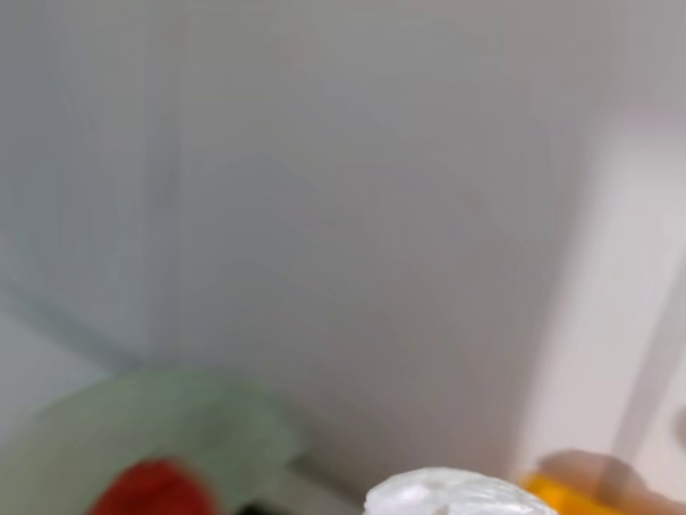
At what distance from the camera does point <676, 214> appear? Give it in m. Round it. ~0.34 m
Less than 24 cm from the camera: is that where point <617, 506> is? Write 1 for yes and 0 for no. 0
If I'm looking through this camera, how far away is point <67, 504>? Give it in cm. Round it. ~48 cm
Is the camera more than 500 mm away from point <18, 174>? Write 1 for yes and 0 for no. 1
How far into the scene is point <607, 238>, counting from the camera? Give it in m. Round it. ~0.37 m
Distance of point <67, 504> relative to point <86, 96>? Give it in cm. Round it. ~35 cm
